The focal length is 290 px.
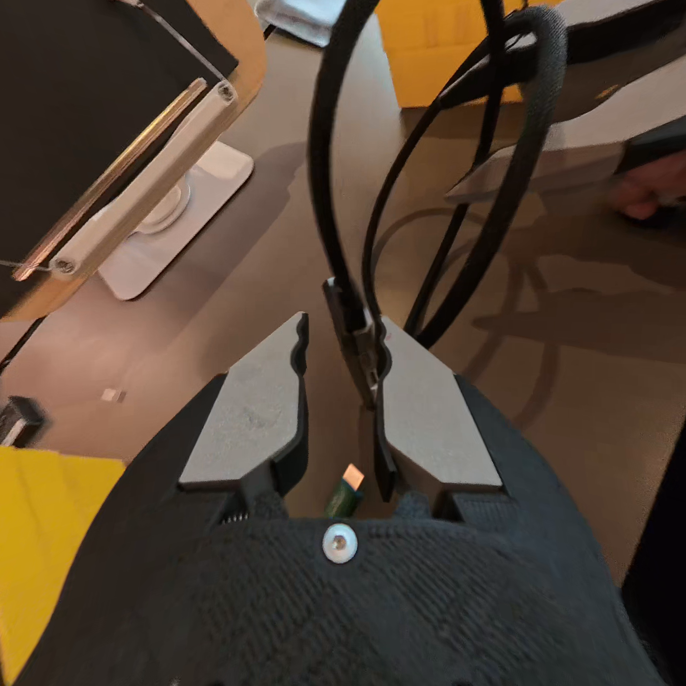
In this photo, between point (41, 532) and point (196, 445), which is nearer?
point (196, 445)

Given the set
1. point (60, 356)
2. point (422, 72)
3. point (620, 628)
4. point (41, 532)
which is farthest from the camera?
point (60, 356)

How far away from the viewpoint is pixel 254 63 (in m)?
0.259

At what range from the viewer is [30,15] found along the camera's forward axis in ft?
0.631

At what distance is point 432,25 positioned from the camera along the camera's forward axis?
0.734 feet

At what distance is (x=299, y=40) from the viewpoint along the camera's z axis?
413 millimetres

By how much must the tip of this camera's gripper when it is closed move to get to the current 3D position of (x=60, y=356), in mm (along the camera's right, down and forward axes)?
(-328, 31, 182)

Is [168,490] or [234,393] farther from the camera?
[234,393]

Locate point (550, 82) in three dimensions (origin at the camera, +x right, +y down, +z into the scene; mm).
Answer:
(65, -81, 90)

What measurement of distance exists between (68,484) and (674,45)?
40.8 centimetres

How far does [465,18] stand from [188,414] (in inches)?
12.66

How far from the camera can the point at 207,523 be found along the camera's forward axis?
5.6 cm

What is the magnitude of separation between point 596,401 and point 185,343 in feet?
1.062

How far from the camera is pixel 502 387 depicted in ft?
0.605

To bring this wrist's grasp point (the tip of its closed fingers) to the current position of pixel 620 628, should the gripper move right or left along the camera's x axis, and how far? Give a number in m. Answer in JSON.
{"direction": "right", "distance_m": 0.043}

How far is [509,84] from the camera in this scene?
0.147 meters

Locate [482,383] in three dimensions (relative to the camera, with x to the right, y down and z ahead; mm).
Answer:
(91, 27, 189)

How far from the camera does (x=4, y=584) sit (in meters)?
0.128

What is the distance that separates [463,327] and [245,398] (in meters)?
0.168

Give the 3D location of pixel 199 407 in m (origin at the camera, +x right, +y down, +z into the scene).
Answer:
(-0.041, 0.018, 0.082)

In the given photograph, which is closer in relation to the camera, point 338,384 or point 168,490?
point 168,490

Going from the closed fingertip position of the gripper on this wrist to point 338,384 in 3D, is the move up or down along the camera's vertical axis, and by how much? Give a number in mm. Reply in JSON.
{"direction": "down", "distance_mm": 46}

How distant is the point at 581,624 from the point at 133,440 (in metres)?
0.317

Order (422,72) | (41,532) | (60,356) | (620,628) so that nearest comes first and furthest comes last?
(620,628)
(41,532)
(422,72)
(60,356)

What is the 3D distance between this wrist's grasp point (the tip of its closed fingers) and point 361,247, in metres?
0.126

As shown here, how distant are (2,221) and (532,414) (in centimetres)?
38.8

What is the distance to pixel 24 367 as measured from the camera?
1.147ft
